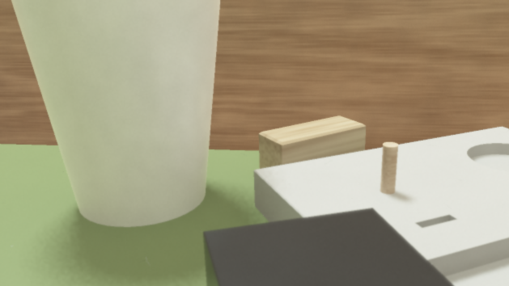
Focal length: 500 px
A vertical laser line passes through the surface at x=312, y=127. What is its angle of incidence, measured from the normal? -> 0 deg
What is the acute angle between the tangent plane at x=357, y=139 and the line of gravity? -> 0 deg
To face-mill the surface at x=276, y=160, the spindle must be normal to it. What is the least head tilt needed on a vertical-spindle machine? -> 90 deg
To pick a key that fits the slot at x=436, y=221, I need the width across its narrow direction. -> 0.4 centimetres
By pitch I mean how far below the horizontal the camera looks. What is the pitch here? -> 19 deg
